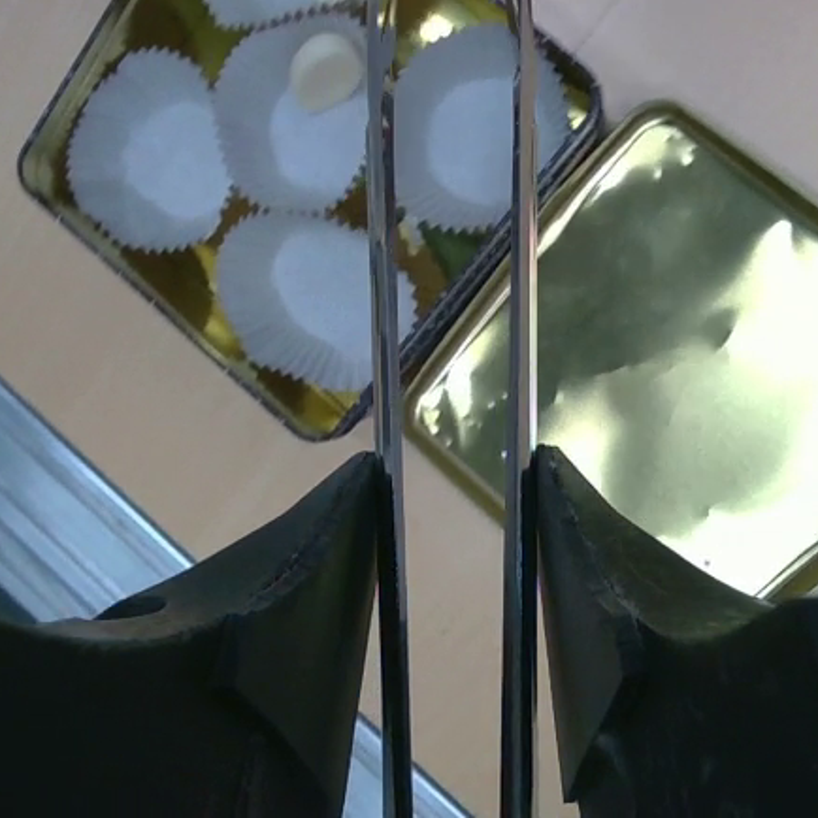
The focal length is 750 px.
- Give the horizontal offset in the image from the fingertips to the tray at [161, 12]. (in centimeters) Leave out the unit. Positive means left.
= +12.2
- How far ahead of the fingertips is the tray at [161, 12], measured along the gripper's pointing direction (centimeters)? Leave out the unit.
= 21.8
